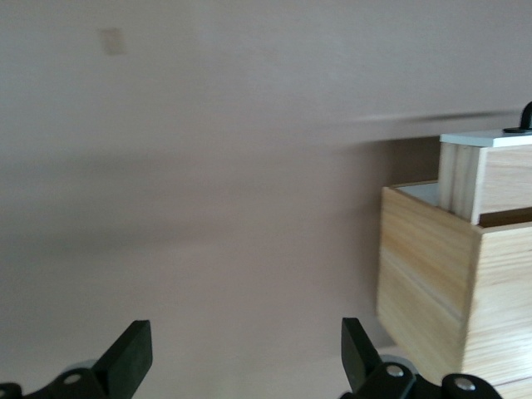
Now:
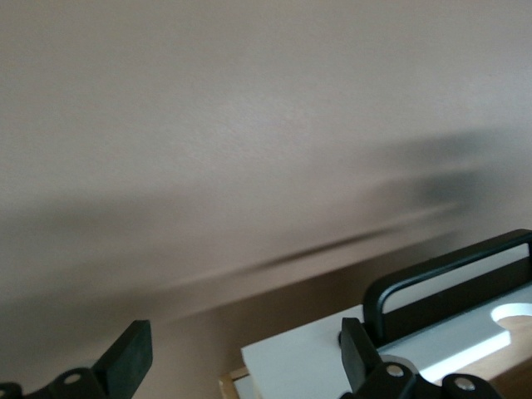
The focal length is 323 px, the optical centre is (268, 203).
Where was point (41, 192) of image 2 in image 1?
[320, 33]
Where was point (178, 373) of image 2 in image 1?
[362, 170]
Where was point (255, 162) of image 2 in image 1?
[440, 35]
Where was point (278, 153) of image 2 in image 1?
[456, 31]
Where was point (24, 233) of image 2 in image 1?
[307, 57]
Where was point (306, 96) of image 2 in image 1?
out of view
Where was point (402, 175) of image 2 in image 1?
out of view
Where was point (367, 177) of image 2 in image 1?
[513, 60]
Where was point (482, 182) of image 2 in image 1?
out of view
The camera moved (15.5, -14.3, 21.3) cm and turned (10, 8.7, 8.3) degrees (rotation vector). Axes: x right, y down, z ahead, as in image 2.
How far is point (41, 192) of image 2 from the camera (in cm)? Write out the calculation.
In image 1: (320, 33)
Lens distortion: small
Without the rotation = (320, 33) rotated by (-10, -8.7, -8.3) degrees = (249, 99)
Shift in x = 249 − 41 = 208 px
Pixels from centre = 249 − 268 = -19 px
Depth = (focal length × move right − pixels from centre × move ahead) / shift = (323 × 15.5 − (-19) × 21.3) / 208 = (5006.5 − (-404.7)) / 208 = 5411.2 / 208 = 26.0 cm
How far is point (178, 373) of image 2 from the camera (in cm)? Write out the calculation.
In image 1: (362, 170)
Lens distortion: small
Without the rotation = (362, 170) rotated by (-10, -8.7, -8.3) degrees = (309, 217)
Shift in y = 217 − 373 = -156 px
Pixels from centre = 217 − 203 = 14 px
Depth = (focal length × move down − pixels from centre × move ahead) / shift = (323 × (-14.3) − 14 × 21.3) / (-156) = (-4618.9 − 298.2) / (-156) = -4917.1 / (-156) = 31.5 cm
